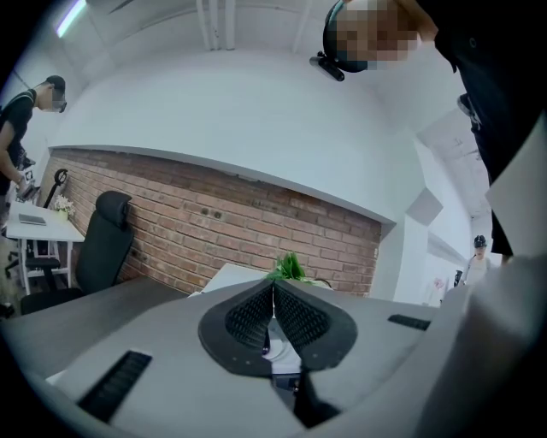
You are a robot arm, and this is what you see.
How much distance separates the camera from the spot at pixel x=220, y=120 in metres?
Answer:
0.551
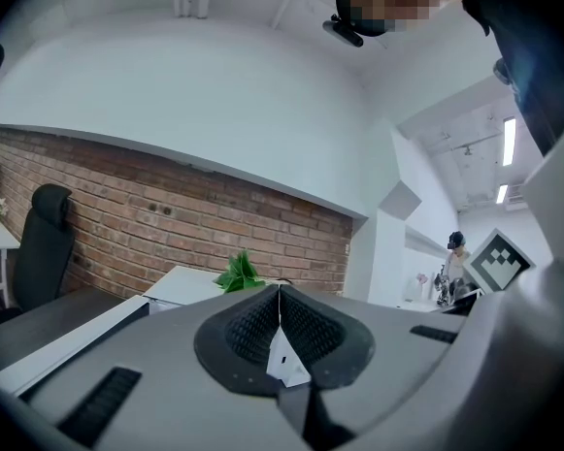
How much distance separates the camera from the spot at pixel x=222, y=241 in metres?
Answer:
0.627
